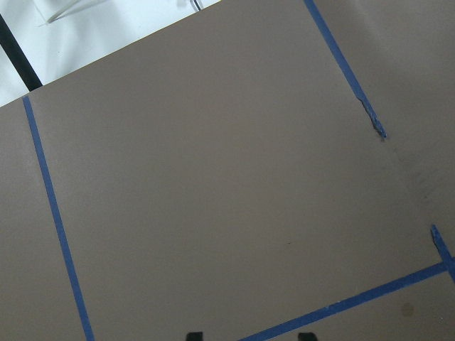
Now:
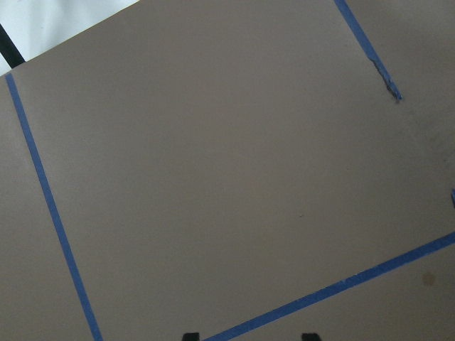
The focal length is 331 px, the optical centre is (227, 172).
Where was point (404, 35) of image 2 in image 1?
[391, 78]
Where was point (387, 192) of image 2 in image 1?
[370, 224]
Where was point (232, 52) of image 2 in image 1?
[231, 86]
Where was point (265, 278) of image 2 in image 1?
[253, 301]
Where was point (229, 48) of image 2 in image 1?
[229, 83]
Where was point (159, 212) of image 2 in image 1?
[157, 233]
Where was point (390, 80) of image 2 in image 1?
[377, 119]
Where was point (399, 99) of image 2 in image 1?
[384, 137]
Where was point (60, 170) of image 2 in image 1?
[67, 189]
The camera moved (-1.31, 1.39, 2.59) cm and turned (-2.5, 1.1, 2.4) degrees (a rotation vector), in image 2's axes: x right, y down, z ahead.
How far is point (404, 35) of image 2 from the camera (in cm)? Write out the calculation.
Same point in image 1: (391, 78)
Lens distortion: small
Corrected for the turn = (391, 78) rotated by (2.5, -1.1, -2.4) degrees = (381, 56)
Shift in x = 381 - 404 = -23 px
Pixels from centre = 381 - 227 = 154 px
Depth = (focal length · move right - pixels from centre · move ahead) / shift = (331 · (-1.31) - 154 · 2.59) / (-23) = (-433.61 - 398.86) / (-23) = -832.47 / (-23) = 36.2 cm
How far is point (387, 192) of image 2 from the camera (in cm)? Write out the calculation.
Same point in image 1: (370, 224)
Lens distortion: small
Corrected for the turn = (370, 224) rotated by (2.5, -1.1, -2.4) degrees = (363, 203)
Shift in x = 363 - 387 = -24 px
Pixels from centre = 363 - 227 = 136 px
Depth = (focal length · move right - pixels from centre · move ahead) / shift = (331 · (-1.31) - 136 · 2.59) / (-24) = (-433.61 - 352.24) / (-24) = -785.85 / (-24) = 32.7 cm
